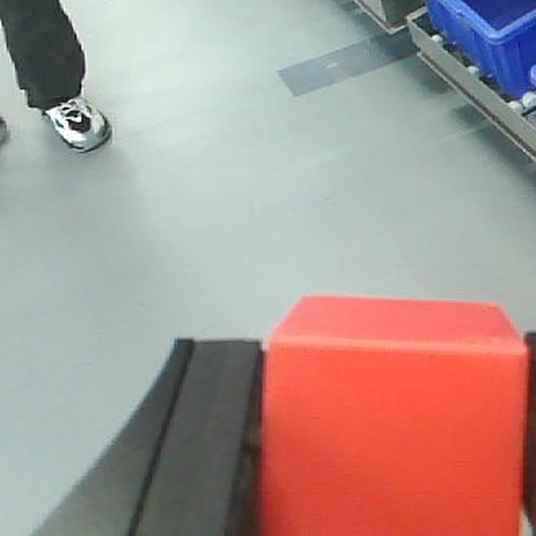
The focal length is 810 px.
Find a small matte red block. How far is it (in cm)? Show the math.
Pixel: (393, 427)
Endpoints: (263, 442), (522, 448)
Size in the image = sqrt((522 - 263)^2 + (448 - 442)^2) = 259 px
Actual size ≈ 3.2 cm
Distance from the camera = focal length * actual size / size in the image = 810 * 3.2 / 259 = 10.0 cm
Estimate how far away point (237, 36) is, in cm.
212.2
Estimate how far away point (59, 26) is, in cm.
171.7
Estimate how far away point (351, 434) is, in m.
0.098
